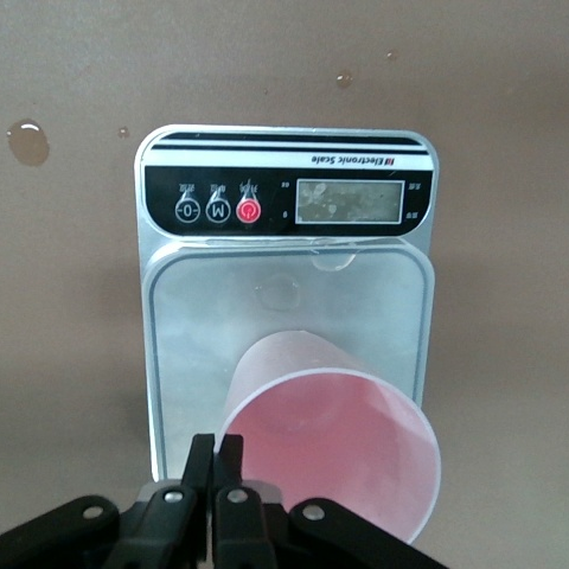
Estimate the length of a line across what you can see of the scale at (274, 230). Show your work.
True span ≈ 14.3 cm
Edge pixels: (142, 302), (430, 302)
Span in the image = 430 - 142 = 288 px
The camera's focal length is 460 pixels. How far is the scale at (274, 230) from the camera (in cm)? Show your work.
Depth = focal length * true span / span in the image = 460 * 14.3 / 288 = 22.8 cm
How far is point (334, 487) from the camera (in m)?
0.192
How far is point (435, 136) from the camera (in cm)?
24.1
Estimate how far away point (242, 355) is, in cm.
23.0
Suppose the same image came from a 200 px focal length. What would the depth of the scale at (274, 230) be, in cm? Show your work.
Depth = focal length * true span / span in the image = 200 * 14.3 / 288 = 9.9 cm
